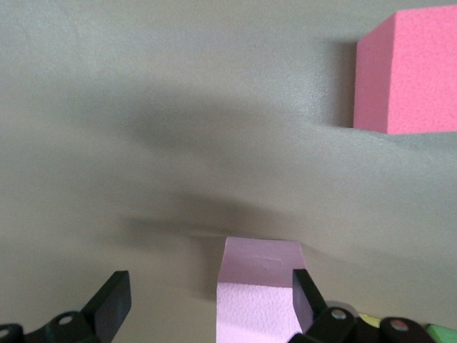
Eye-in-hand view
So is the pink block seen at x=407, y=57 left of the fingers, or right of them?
Right
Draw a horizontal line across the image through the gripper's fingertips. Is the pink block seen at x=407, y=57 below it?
No
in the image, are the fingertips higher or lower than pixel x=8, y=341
Higher
